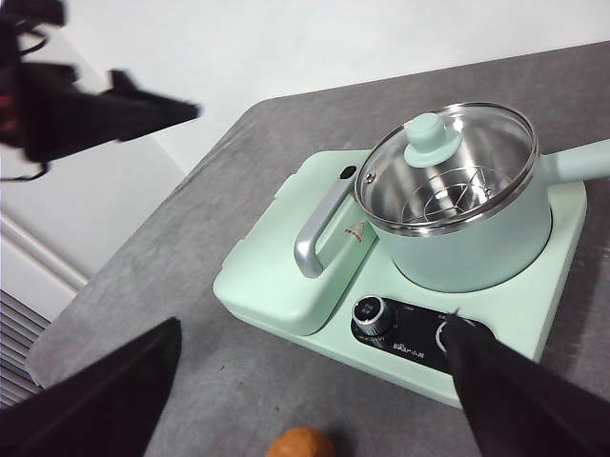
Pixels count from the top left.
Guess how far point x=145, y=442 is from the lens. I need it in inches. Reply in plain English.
Close to 4.0 inches.
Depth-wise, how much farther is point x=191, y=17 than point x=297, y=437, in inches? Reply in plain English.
Roughly 25.0 inches farther from the camera.
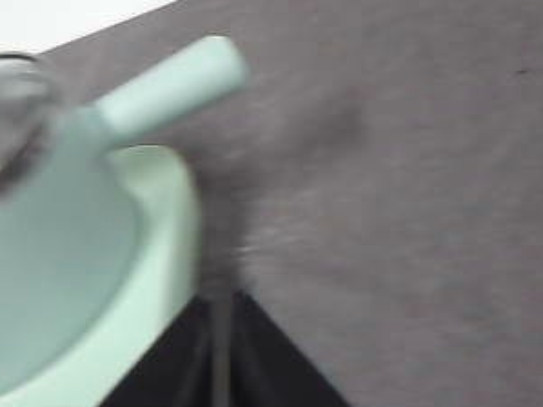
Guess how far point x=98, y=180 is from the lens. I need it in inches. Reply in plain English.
Close to 15.1 inches.
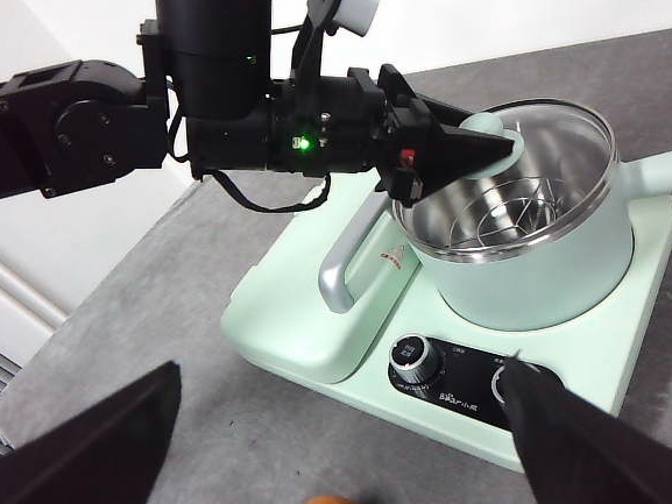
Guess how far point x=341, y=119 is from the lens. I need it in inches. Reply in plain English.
Close to 12.0 inches.
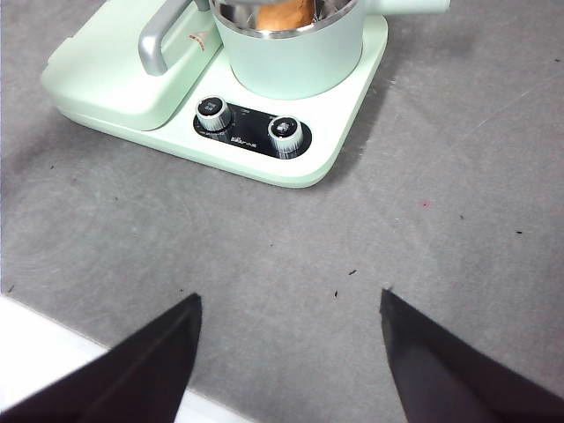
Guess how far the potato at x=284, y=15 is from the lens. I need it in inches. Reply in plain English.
Close to 15.0 inches.
